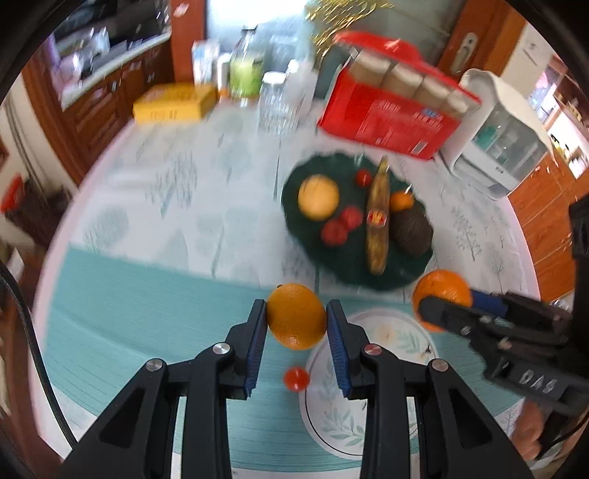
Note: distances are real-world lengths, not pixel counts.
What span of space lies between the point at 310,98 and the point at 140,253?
1.471ft

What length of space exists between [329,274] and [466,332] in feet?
0.653

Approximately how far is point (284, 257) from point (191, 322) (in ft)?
0.459

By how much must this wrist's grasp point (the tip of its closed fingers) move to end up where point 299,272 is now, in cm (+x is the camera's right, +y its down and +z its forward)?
(0.7, -0.7, 15.0)

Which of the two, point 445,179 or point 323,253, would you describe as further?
point 445,179

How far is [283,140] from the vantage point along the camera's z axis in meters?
0.394

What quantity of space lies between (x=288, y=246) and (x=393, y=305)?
16.3 cm

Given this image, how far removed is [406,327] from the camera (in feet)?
0.877

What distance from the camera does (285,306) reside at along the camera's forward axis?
4.33 inches

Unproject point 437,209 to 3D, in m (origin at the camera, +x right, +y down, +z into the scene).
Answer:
(0.286, -0.079, 0.380)

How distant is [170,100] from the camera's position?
0.355m

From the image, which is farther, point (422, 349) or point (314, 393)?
point (422, 349)

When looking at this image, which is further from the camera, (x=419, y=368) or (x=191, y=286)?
(x=191, y=286)

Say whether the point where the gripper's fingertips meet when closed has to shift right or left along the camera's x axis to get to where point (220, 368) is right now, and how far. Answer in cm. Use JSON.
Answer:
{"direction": "left", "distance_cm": 2.6}

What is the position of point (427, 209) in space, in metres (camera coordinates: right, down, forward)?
(0.256, -0.076, 0.374)

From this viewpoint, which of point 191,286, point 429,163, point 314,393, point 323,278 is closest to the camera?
point 314,393

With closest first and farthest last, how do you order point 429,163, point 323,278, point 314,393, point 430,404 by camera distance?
point 430,404 → point 314,393 → point 323,278 → point 429,163

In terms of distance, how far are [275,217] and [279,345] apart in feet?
0.556

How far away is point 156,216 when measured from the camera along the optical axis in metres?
0.283

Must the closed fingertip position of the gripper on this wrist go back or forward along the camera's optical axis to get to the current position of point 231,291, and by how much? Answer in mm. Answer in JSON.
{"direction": "forward", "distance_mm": 126}

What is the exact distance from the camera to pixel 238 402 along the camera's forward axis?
201mm

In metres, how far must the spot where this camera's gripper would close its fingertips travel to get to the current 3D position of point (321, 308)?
0.021

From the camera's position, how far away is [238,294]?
25.6 centimetres

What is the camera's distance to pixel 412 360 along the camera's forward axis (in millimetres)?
246

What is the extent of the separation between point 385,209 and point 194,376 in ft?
0.966

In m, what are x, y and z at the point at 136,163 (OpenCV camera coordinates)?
(-0.290, -0.159, 0.324)

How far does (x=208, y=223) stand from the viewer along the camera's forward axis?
291mm
